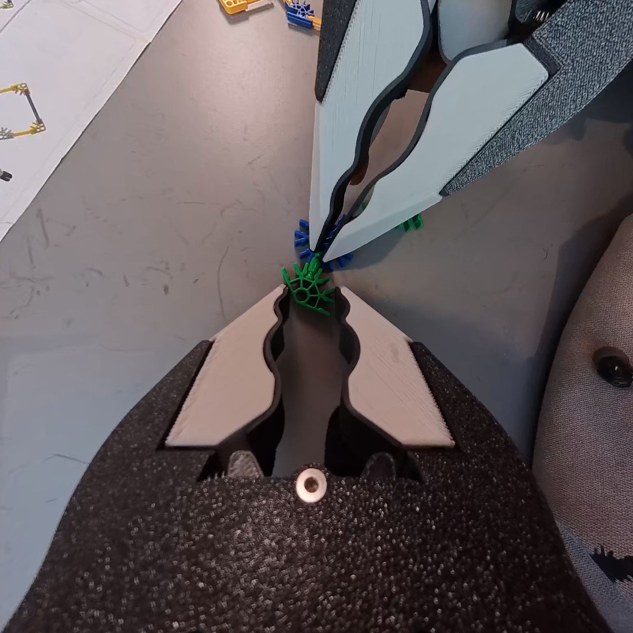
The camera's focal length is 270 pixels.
Estimate how far from the lens the surface at (x=15, y=579) is. In m, please. roughly 0.121m
How far back from the lens is the surface at (x=299, y=77) in m? roughly 0.177m
The surface at (x=237, y=48) is how far from the camera in m? roughly 0.175m
